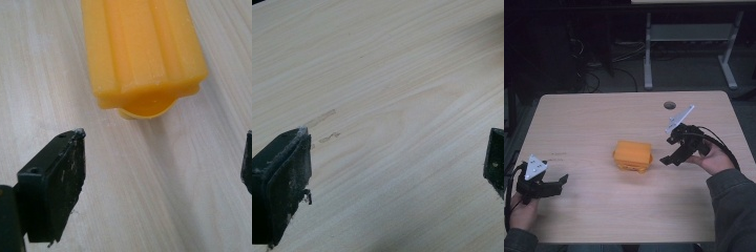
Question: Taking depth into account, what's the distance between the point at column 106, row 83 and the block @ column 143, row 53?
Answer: The distance of the point at column 106, row 83 from the block @ column 143, row 53 is about 0.029 meters.

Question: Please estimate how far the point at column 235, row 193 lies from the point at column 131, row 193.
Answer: distance from the point at column 235, row 193 to the point at column 131, row 193 is roughly 0.091 meters

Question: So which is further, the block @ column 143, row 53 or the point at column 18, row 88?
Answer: Of the block @ column 143, row 53 and the point at column 18, row 88, the camera is farther from the point at column 18, row 88.

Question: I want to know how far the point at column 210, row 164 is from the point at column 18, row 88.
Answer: Straight-line distance, the point at column 210, row 164 to the point at column 18, row 88: 0.200 meters.

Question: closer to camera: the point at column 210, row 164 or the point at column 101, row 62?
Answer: Between the point at column 210, row 164 and the point at column 101, row 62, the lens is nearest to the point at column 101, row 62.

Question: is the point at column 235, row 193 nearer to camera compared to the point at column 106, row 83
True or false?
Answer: false

